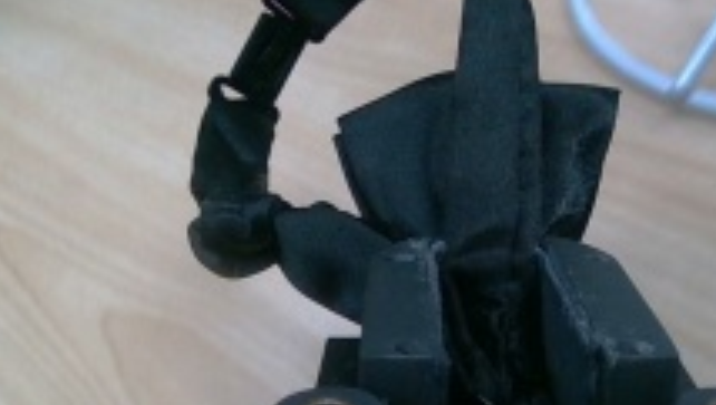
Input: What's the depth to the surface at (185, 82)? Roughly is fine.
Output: Depth: 26cm.
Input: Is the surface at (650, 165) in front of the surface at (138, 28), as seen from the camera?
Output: yes
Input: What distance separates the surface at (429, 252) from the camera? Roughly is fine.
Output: I'd estimate 10cm.
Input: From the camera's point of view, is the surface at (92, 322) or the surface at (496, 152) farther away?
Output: The more distant is the surface at (92, 322).
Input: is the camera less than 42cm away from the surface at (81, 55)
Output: yes
